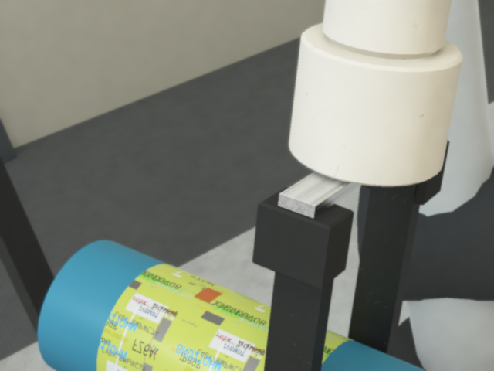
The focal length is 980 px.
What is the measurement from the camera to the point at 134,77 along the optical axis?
357.9 centimetres

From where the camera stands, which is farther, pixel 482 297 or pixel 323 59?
pixel 482 297

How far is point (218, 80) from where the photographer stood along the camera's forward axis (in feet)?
11.791

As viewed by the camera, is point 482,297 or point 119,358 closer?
point 119,358

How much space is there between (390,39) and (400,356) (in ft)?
1.790

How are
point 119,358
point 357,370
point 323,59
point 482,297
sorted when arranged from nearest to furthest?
point 323,59, point 357,370, point 119,358, point 482,297

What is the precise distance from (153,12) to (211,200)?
0.896m

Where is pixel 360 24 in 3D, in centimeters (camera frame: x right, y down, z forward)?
(4.3, -6.0, 37.0)

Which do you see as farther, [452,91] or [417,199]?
[417,199]

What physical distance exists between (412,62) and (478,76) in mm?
358

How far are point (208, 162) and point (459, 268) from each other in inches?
94.48

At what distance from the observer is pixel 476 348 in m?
0.802

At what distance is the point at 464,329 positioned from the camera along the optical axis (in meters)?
0.792

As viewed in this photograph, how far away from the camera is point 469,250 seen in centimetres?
73.1

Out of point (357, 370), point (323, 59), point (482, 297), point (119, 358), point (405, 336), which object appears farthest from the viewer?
point (405, 336)

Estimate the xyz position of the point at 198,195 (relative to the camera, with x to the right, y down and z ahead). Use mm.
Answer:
(-146, 31, 2969)

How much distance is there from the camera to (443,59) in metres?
0.381

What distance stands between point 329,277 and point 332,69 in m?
0.079

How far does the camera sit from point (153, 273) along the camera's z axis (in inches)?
19.84

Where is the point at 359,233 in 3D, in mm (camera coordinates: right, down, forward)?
(87, 37, 761)

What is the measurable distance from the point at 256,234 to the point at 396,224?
10.2cm

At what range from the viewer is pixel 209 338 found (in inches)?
18.39

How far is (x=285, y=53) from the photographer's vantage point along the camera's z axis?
3644 mm
